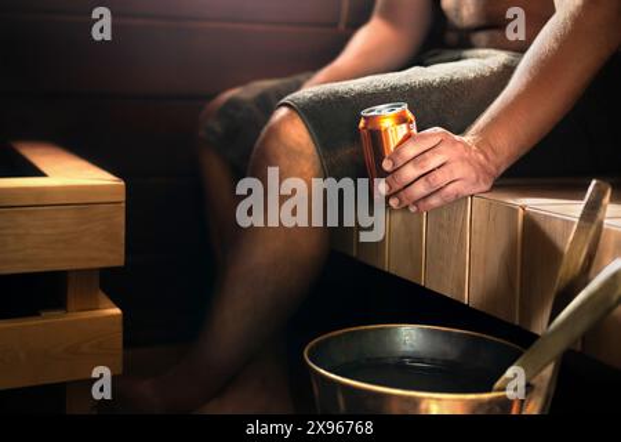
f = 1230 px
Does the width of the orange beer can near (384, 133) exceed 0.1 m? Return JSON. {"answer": false}
